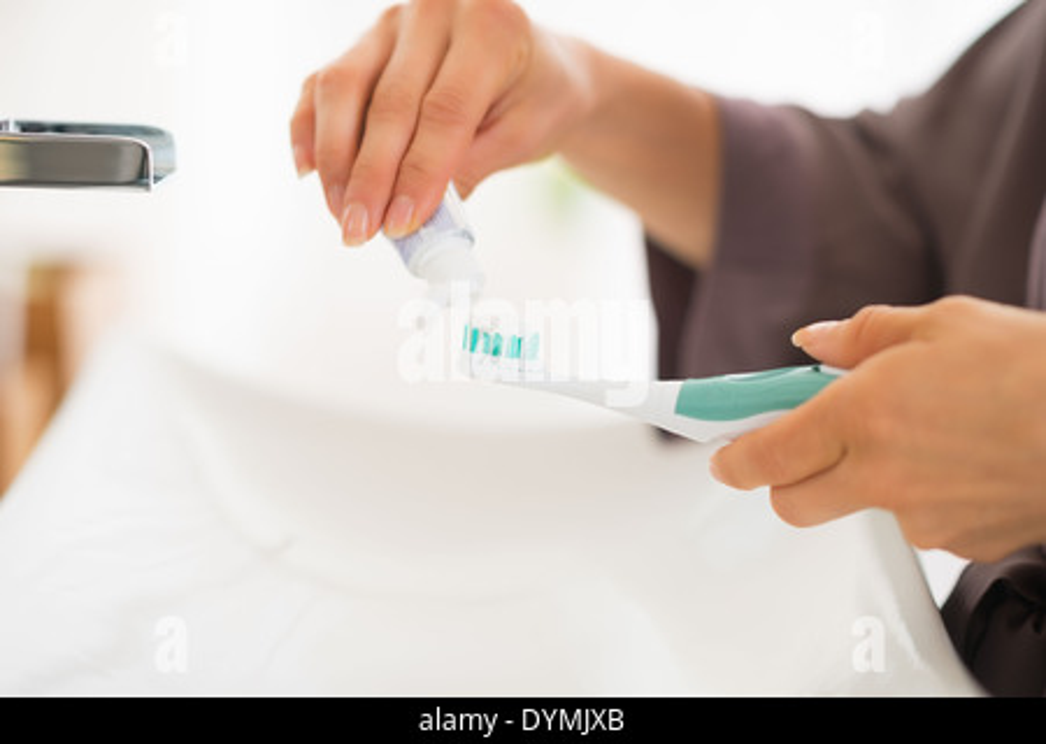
At what distance from the camera does the toothbrush handle near <751, 394> appear?
553 mm.
What's the distance to pixel <1019, 524> from the camera position?
537 mm.
Tell me how far into the scene the toothbrush bristles sits, measured from the camera.
570 mm.
